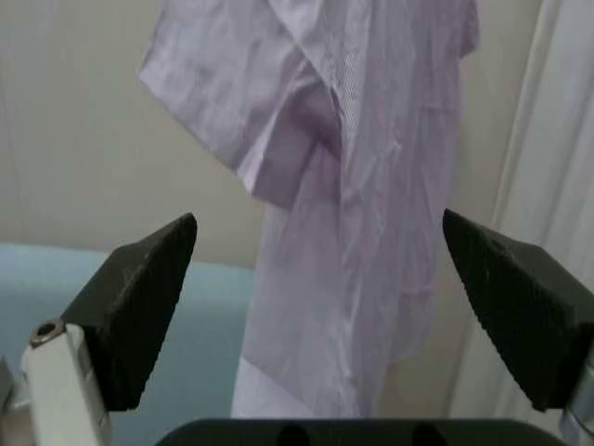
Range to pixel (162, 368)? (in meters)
0.584

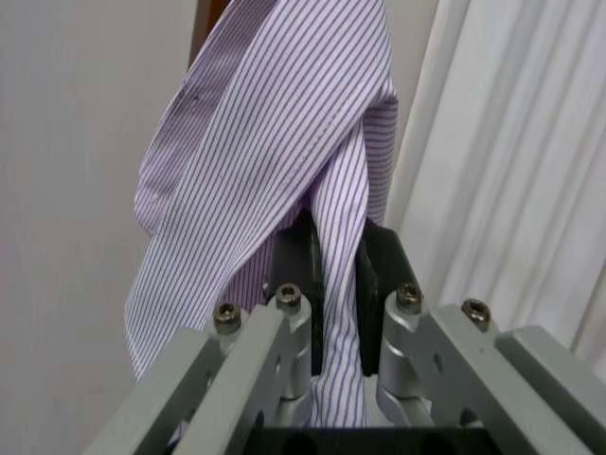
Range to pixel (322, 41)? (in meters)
0.115

